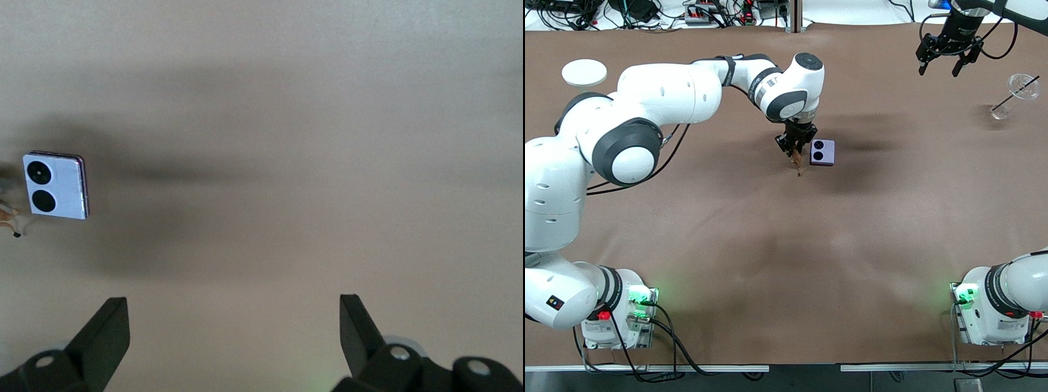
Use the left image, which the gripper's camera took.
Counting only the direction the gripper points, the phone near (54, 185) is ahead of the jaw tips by 29.5 centimeters.
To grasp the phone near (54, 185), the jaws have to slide left.
